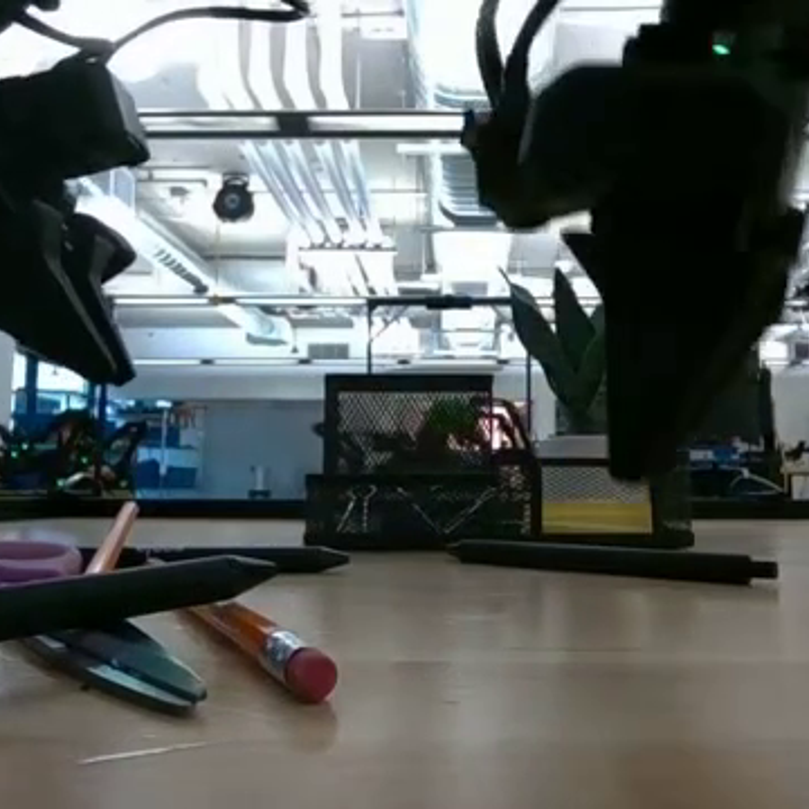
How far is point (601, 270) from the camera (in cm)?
22.1
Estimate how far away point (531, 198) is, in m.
0.27
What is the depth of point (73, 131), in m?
0.33
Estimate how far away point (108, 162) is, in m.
0.36
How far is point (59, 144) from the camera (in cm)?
33.4
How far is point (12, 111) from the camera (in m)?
0.32
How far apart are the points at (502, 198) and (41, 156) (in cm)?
22.4
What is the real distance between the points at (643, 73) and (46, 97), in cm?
27.7
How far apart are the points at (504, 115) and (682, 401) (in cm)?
10.7
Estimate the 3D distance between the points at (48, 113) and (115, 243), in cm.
9.2
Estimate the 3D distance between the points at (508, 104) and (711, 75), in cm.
8.7
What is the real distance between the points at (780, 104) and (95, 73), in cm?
29.7
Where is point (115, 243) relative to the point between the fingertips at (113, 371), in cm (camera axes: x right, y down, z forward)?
-2.8, -7.3, 6.2
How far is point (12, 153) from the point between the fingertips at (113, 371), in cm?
10.1
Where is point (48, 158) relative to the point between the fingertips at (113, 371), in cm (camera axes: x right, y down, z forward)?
-3.2, -10.0, 0.2
